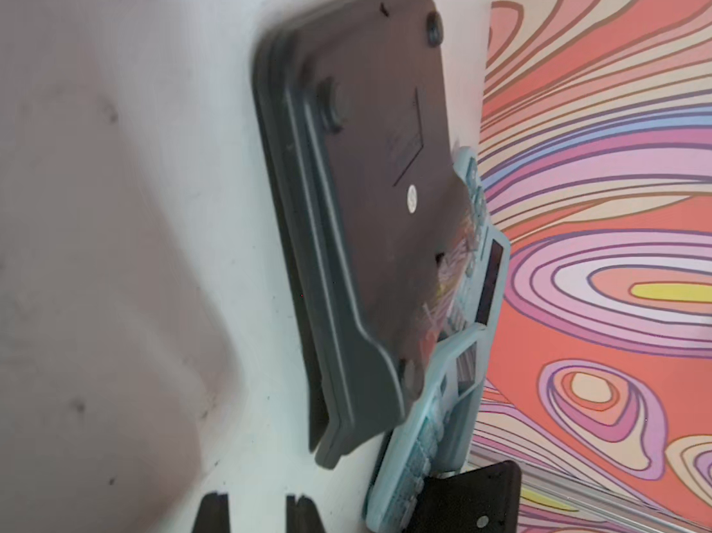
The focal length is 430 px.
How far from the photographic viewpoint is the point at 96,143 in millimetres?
60

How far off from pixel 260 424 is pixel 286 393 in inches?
0.62

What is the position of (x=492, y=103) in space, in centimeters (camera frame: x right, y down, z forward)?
(12.8, -14.8, 45.3)

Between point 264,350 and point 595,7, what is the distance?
400mm

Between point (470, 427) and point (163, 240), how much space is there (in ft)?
1.193

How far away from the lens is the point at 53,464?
0.060 meters

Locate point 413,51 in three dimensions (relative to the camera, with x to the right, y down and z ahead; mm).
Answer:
(18, -68, 152)

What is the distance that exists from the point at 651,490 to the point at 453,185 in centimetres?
80.8

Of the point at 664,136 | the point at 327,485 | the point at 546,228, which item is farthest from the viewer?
the point at 546,228

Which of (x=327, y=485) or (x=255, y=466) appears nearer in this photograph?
(x=255, y=466)

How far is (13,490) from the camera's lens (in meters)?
0.055

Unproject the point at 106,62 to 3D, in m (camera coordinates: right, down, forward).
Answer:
(-0.037, -0.028, 0.059)

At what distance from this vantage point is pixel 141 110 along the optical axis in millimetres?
67

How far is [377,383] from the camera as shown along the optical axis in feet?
0.430

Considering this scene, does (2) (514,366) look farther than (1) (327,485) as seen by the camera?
Yes

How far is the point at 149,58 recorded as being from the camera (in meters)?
0.066

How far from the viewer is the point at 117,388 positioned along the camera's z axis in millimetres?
71

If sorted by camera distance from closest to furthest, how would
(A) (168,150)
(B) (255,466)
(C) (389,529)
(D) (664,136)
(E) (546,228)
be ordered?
(A) (168,150), (B) (255,466), (C) (389,529), (D) (664,136), (E) (546,228)

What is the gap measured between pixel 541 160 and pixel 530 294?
186 mm

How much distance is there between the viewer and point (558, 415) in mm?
739

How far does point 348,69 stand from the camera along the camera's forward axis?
109 mm

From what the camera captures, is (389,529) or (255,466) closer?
(255,466)

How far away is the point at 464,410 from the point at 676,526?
0.640 meters
